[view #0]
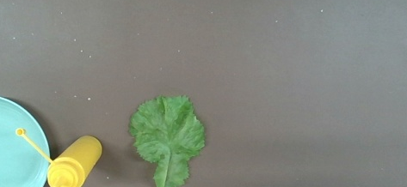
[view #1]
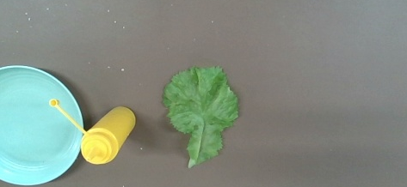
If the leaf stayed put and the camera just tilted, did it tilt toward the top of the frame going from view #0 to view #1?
no
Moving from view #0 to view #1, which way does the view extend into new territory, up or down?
down
